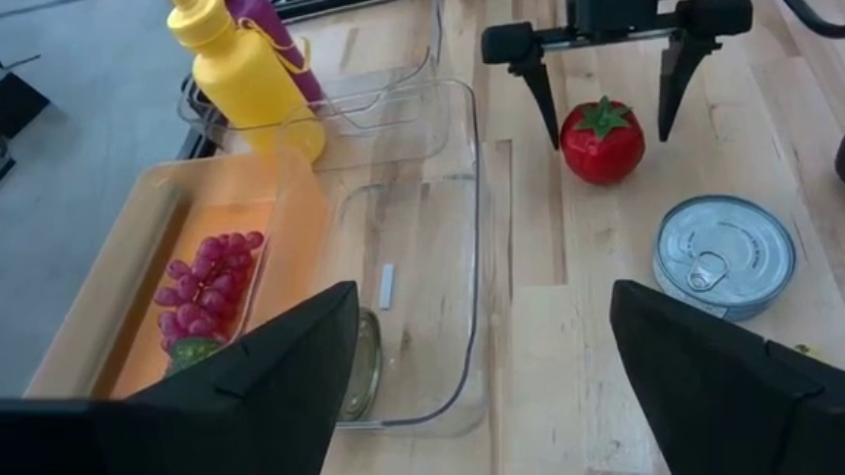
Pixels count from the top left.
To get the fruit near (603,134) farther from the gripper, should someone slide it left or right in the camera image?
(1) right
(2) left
1

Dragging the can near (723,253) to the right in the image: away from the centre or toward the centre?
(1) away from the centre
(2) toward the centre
1

